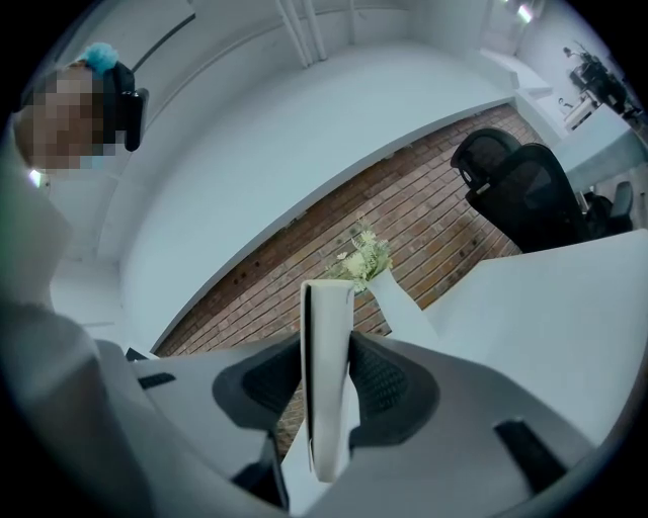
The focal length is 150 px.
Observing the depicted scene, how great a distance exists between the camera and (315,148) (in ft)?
2.33

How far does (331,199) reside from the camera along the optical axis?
2.625 ft

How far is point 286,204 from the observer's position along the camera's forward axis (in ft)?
2.29

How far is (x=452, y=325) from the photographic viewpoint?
1.064ft

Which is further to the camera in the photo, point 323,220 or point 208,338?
point 208,338

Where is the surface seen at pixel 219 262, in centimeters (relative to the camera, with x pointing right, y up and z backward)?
(-59.1, -2.6, -75.1)

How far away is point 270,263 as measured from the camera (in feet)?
2.74

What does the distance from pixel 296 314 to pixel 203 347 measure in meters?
0.90

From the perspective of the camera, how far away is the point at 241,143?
829 millimetres

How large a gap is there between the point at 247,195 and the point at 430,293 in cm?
106.4

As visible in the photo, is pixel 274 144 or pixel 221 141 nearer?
pixel 274 144

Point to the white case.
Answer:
[329,333]

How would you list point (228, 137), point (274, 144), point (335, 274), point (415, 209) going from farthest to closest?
point (228, 137), point (274, 144), point (415, 209), point (335, 274)

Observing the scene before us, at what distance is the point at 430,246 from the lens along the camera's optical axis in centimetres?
66.2

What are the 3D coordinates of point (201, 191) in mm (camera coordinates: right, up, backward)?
(-858, 460, -844)

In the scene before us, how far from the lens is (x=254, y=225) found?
724 millimetres

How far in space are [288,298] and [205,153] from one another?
1332 millimetres

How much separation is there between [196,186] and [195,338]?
1173 millimetres
